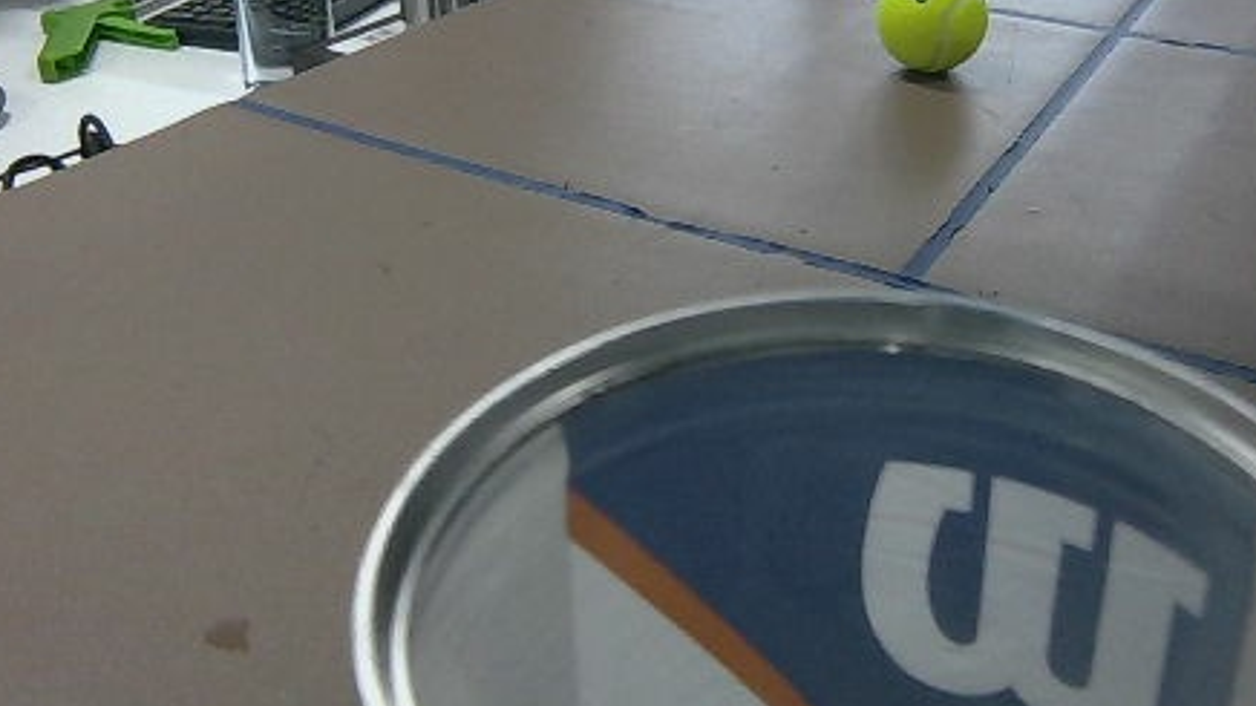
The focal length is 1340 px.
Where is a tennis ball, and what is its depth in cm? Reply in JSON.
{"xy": [934, 10], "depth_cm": 78.0}
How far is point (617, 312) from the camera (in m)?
0.54
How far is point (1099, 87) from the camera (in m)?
0.80
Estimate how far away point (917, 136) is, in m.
0.73
